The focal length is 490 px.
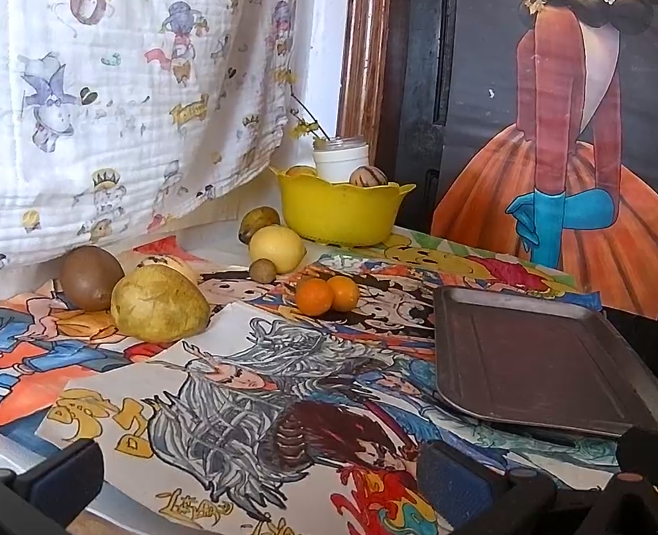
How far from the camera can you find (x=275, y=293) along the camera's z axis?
48.7 cm

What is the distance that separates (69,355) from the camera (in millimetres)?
280

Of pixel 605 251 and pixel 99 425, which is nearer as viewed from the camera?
pixel 99 425

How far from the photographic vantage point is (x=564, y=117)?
957 mm

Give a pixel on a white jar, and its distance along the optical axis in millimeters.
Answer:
[340, 155], 693 millimeters

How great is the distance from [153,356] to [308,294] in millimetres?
162

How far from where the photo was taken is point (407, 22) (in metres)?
0.999

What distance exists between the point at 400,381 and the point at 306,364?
67 millimetres

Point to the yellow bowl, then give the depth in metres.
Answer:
(338,212), 0.686 metres

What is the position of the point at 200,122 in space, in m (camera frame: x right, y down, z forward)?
(-0.133, -0.157, 0.498)

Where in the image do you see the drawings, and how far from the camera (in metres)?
[230, 394], 0.278 metres

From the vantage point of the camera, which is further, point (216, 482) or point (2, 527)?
point (216, 482)

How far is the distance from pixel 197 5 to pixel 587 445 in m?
0.510

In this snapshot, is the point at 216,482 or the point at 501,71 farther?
the point at 501,71

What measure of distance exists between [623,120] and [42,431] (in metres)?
1.156

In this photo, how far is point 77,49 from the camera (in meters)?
0.314

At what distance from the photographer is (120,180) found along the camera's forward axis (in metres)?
0.392

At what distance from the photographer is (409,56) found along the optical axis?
1018mm

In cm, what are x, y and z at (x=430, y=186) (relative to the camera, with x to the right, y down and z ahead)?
(22.7, -18.1, 107.0)

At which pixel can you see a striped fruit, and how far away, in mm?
(368,175), 670 mm

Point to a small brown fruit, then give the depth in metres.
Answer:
(262, 269), 0.510 metres

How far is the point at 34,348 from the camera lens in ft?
0.907
